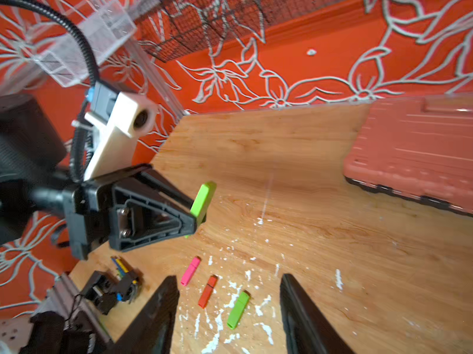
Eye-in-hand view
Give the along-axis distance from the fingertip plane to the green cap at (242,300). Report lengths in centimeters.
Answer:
16.7cm
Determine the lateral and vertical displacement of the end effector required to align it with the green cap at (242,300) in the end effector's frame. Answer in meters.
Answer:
right by 0.022m; down by 0.272m
